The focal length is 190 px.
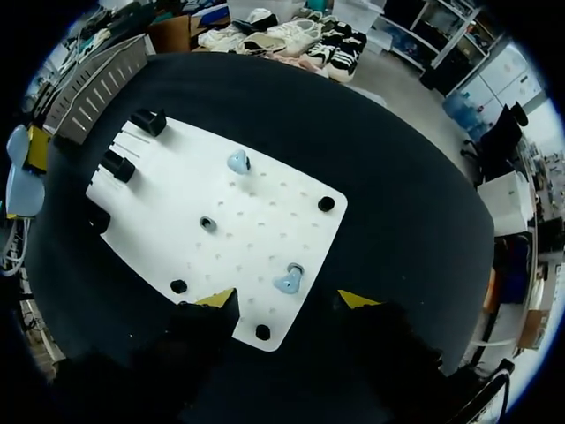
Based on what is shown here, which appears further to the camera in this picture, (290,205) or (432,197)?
(432,197)

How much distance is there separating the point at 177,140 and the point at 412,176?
27.8 cm

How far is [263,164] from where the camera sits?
0.163m

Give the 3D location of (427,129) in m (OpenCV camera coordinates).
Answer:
(1.363, -0.893, 1.249)

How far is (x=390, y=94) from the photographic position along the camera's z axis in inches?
49.57

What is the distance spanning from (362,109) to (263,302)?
254mm

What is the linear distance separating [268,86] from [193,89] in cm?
10.4

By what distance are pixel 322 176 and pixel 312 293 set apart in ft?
0.363

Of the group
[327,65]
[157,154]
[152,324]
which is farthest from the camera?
[327,65]

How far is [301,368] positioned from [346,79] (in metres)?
0.776

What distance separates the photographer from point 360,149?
0.187 meters

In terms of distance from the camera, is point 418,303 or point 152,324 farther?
point 418,303

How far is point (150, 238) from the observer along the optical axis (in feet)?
0.459

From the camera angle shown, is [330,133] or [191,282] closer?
[191,282]

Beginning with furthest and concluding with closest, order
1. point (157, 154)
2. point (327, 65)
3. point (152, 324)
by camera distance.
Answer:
point (327, 65) > point (157, 154) > point (152, 324)

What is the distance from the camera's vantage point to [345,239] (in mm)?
167

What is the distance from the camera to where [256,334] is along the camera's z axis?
129 millimetres

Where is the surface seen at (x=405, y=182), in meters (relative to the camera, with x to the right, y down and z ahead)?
(0.143, -0.047, 0.188)

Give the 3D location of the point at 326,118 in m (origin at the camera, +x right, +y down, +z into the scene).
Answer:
(0.046, -0.120, 0.190)

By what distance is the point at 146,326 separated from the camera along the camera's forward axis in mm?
131

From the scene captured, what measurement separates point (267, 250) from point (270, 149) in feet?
0.322

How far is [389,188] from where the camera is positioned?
0.601 ft

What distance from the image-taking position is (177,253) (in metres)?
0.141
